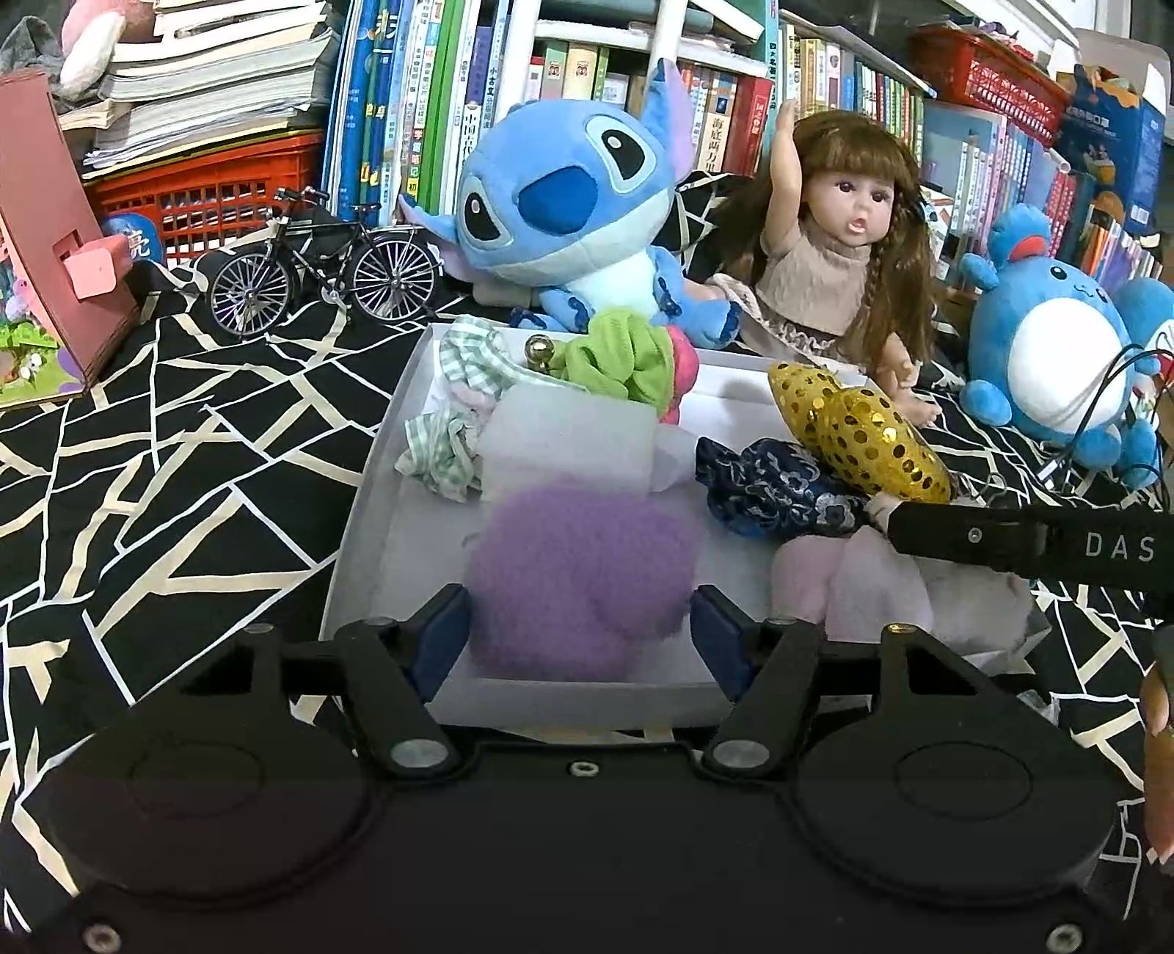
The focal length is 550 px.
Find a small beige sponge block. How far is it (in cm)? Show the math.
Position in the image: (544, 435)
Edge pixels: (478, 444), (655, 433)
Size in the image = √((655 − 478)² + (444 − 433)²) = 177 px
Real size ≈ 6.7 cm
Depth = focal length × real size / size in the image = 550 × 6.7 / 177 = 20.8 cm
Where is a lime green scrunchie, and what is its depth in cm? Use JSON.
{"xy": [621, 356], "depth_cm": 25.3}
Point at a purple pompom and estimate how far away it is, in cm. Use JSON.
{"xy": [577, 577], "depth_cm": 14.4}
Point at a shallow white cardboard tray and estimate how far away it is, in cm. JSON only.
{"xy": [405, 538], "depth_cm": 21.6}
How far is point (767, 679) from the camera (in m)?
0.075
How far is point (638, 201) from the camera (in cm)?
31.2
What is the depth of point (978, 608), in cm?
18.6
